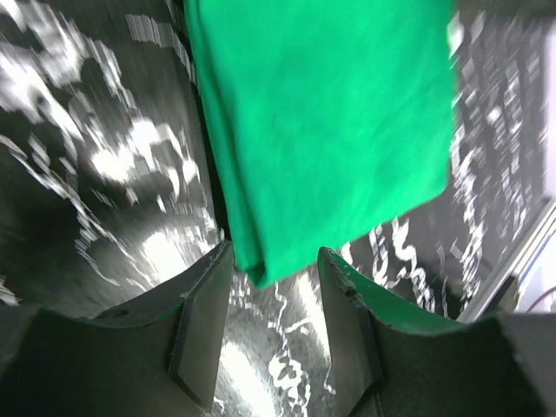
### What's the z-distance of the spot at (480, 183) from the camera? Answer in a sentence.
The z-distance from the camera to the spot at (480, 183) is 17 inches.

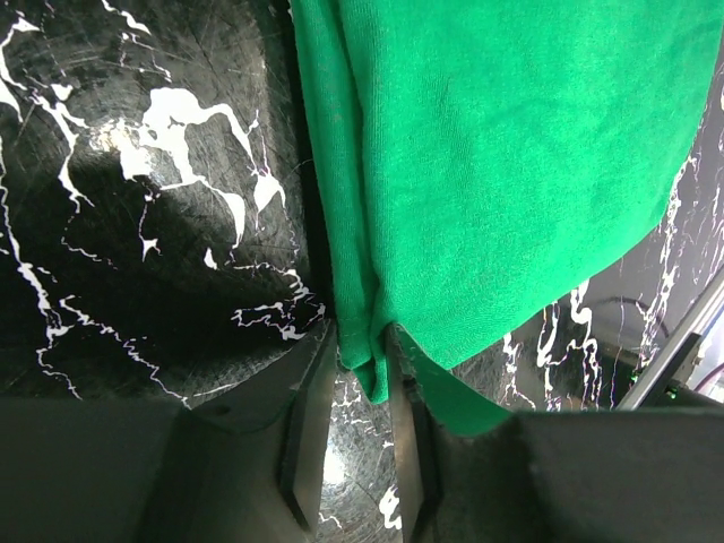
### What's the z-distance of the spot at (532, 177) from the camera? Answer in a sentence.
The z-distance from the camera to the spot at (532, 177) is 7 inches.

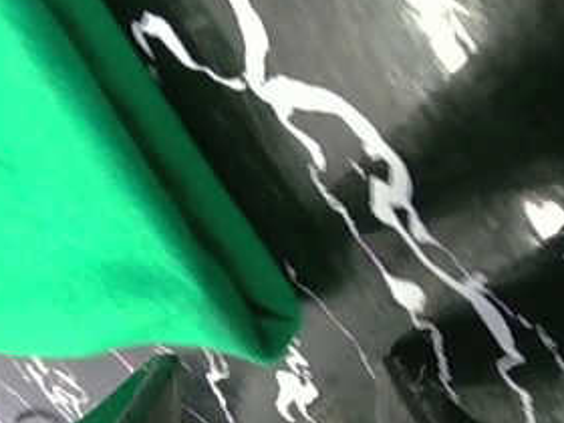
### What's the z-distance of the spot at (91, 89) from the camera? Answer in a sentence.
The z-distance from the camera to the spot at (91, 89) is 5 inches.

